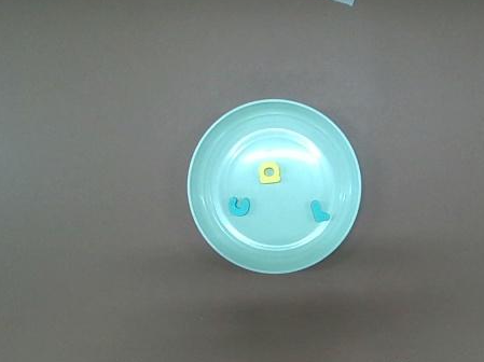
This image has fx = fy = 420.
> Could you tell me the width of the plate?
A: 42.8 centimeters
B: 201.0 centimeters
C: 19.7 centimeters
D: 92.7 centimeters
C
